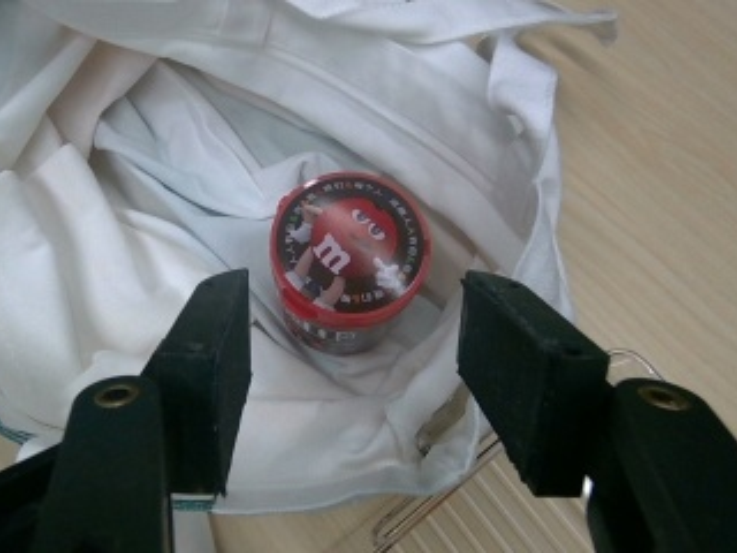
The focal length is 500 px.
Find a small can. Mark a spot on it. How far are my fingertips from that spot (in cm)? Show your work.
Where the fingertips would meet: at (351, 314), depth ≈ 11.2 cm
Small can: at (348, 236), depth ≈ 19.7 cm
Ahead = object depth − fingertip depth = 19.7 − 11.2 = 8.5 cm
Right of the fingertips ≈ 0.6 cm
Down from the fingertips ≈ -2.5 cm
Distance = √(ahead² + right² + down²) = √(8.5² + 0.6² + (-2.5)²) = 8.9 cm
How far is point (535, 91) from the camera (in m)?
0.170
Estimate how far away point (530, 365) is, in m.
0.076
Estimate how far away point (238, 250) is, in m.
0.260
